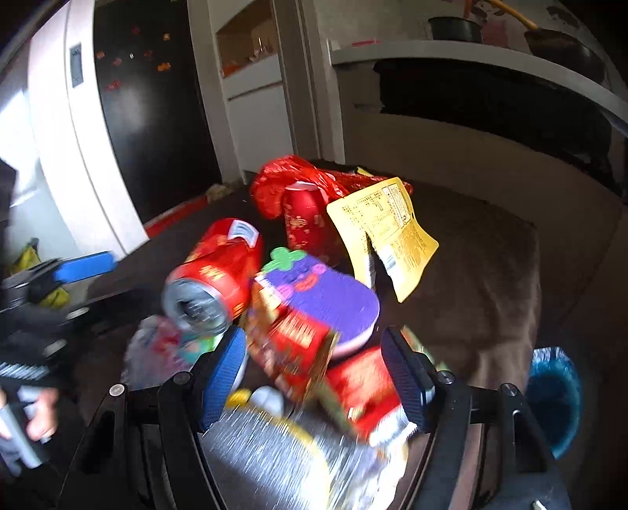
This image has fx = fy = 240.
Query: Can you tell if the spot at pixel x=189, y=118 is closer to the camera than the spot at pixel x=274, y=214?
(A) Yes
(B) No
Result: B
Query: Guess how far the spot at pixel x=273, y=266 is from the lens.
(A) 20.7 inches
(B) 8.2 inches
(C) 13.0 inches
(D) 5.2 inches
Result: B
Query: Depth order question: does the spot at pixel x=184, y=391 come after the spot at pixel x=506, y=343 going away from the camera?
(A) Yes
(B) No
Result: B
Query: The spot at pixel x=234, y=273 and the spot at pixel x=333, y=191: which is further from the camera?
(A) the spot at pixel x=333, y=191
(B) the spot at pixel x=234, y=273
Result: A
